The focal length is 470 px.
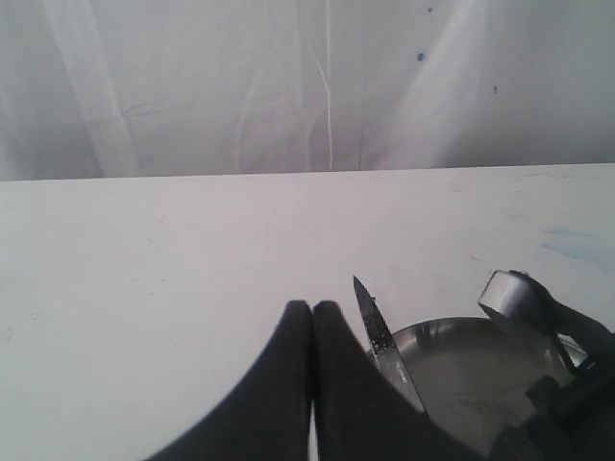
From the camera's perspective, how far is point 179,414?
37.8 centimetres

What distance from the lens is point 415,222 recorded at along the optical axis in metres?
0.624

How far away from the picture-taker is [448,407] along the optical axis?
0.377m

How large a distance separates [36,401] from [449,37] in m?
0.628

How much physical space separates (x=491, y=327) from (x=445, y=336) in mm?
45

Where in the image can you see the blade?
(377,327)

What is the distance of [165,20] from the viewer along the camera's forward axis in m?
0.629

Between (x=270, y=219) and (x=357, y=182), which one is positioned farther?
(x=357, y=182)

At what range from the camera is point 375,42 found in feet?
2.134

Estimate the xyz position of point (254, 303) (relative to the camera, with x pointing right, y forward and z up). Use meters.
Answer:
(-0.054, 0.489, -0.098)

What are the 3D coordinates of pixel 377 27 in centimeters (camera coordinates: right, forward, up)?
(9.5, 63.9, 24.4)

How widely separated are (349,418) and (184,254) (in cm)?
51.9

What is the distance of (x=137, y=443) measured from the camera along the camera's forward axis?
1.171 ft

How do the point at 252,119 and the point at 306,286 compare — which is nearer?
the point at 306,286

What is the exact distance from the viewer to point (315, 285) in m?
0.513

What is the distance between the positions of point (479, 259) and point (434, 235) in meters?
0.065

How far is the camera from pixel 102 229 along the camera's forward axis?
2.008 feet

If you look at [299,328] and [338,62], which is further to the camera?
[338,62]
